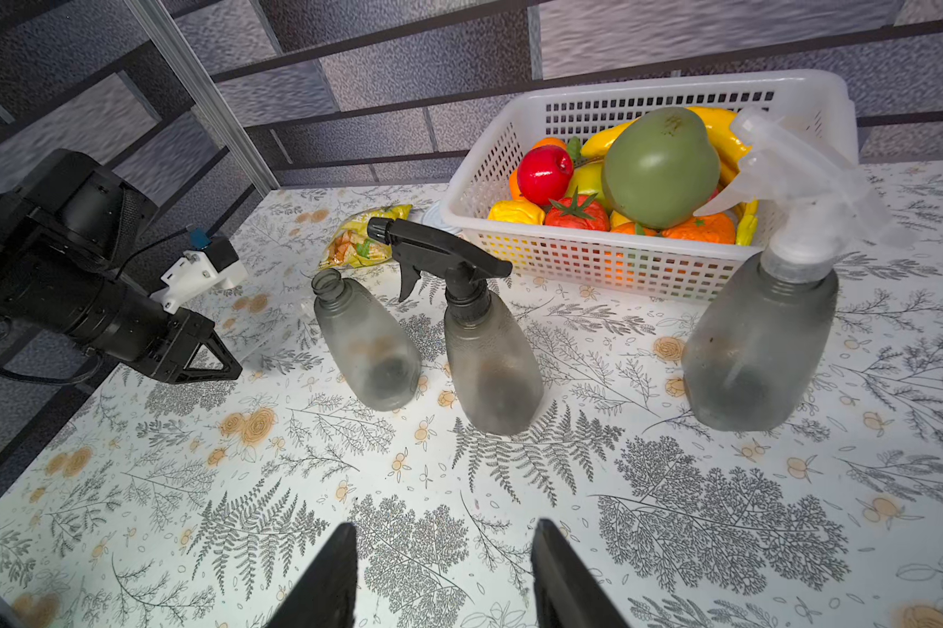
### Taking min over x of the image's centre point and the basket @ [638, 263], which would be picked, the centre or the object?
the centre

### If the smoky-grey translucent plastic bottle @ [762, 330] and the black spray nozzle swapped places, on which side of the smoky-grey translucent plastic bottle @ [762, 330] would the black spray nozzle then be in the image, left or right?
right

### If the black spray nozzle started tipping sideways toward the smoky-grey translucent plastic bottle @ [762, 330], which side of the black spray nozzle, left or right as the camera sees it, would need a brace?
right

